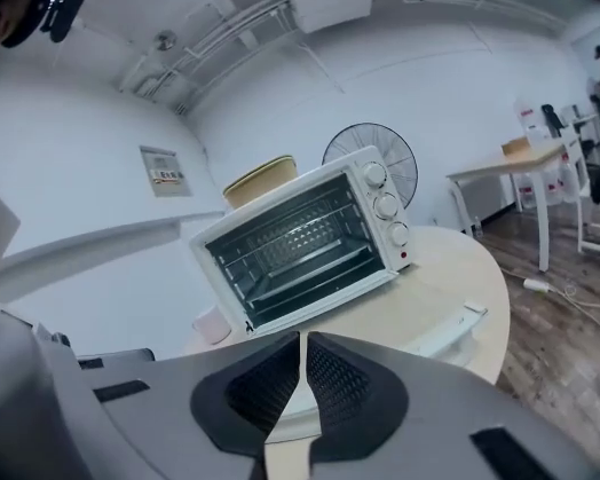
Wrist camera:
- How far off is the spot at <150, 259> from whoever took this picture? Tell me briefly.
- The depth is 106.4 cm.
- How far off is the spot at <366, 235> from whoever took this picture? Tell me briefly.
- The depth is 35.6 cm.
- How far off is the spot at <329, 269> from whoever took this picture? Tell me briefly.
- The depth is 38.1 cm.
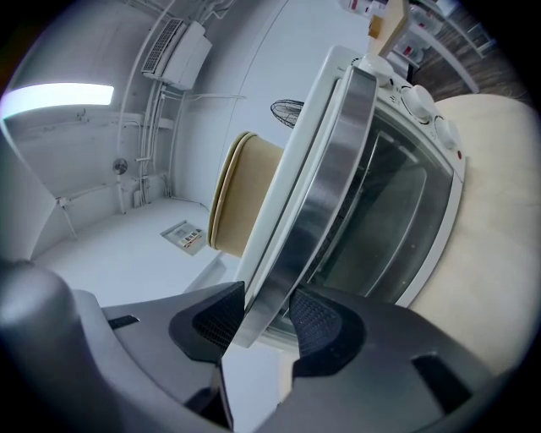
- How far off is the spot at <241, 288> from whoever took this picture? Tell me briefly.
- The depth is 9.3 cm.
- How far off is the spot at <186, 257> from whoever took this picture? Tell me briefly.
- The depth is 118.3 cm.
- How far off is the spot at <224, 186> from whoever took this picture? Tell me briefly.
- The depth is 12.7 cm.
